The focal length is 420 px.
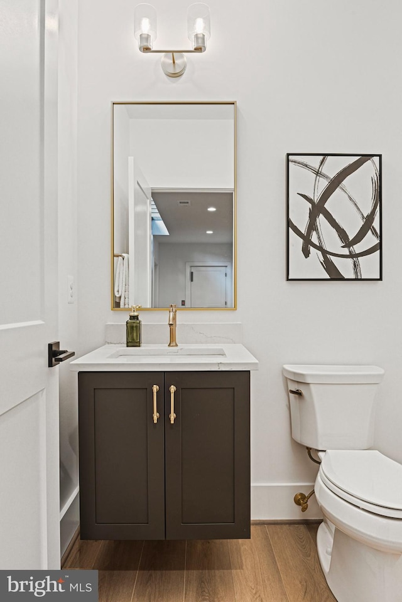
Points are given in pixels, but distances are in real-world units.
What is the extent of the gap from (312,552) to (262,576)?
0.29 metres

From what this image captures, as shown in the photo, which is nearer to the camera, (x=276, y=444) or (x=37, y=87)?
(x=37, y=87)

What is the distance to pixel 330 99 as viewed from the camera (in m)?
2.05

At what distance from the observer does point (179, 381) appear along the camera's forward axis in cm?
151

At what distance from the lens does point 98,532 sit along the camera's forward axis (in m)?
1.50

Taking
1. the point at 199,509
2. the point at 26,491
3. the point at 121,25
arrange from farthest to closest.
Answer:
the point at 121,25 > the point at 199,509 > the point at 26,491

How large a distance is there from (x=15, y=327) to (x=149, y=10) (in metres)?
1.67

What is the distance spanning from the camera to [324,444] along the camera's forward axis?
1.85 m

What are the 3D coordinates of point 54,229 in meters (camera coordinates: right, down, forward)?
(-0.42, -0.20, 1.19)

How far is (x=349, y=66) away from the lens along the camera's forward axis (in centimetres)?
204

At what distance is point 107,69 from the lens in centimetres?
204

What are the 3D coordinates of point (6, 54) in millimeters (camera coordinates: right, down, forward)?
(-416, -528, 898)

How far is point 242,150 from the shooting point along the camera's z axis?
2.06 metres

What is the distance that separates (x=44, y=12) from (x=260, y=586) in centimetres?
197

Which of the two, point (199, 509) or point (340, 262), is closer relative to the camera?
point (199, 509)

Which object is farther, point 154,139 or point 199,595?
point 154,139

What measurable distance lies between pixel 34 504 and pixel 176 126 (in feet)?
5.60

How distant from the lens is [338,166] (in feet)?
6.67

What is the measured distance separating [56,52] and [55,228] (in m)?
0.51

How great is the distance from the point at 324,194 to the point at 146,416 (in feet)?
4.38

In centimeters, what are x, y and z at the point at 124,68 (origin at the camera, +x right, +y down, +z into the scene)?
(-37, -113, 204)

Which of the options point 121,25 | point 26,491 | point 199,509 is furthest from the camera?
point 121,25

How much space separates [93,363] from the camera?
4.91 feet
